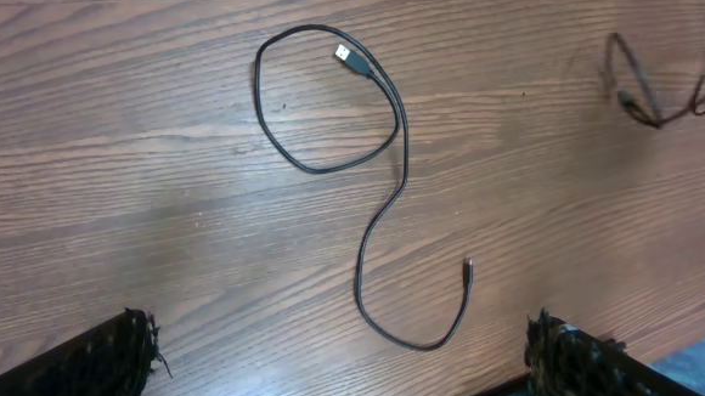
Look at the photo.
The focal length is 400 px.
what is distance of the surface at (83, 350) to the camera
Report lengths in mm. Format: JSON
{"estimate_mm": 71}
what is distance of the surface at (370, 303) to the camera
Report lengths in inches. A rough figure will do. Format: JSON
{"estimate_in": 17}
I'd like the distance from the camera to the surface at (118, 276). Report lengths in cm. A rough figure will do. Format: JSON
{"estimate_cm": 36}
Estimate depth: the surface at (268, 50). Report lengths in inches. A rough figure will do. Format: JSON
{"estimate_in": 16}
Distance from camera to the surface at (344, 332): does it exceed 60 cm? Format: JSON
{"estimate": false}
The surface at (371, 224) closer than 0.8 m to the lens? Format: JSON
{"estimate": true}
